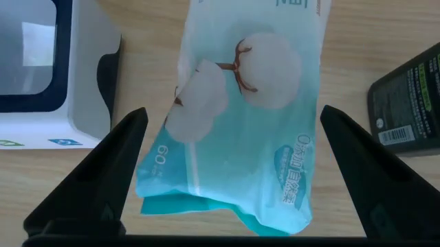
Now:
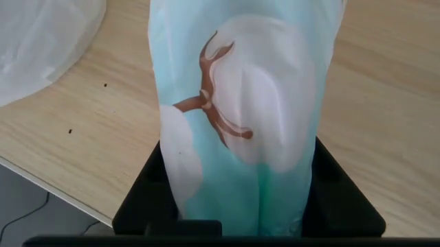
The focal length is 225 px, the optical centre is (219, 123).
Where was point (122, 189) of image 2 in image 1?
out of view
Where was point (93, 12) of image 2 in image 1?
out of view
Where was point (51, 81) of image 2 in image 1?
out of view
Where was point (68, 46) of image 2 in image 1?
out of view
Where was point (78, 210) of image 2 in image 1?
out of view
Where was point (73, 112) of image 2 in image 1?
out of view
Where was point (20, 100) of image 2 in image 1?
out of view
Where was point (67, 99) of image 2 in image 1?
out of view
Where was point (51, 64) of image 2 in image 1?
out of view
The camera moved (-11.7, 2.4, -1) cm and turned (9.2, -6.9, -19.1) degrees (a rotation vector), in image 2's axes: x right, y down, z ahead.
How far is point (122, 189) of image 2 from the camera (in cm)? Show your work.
Match in image 1: out of view, so can't triangulate
Estimated depth ≈ 17.2 cm
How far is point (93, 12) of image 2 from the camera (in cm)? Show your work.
Match in image 1: out of view, so can't triangulate
Estimated depth ≈ 24.6 cm
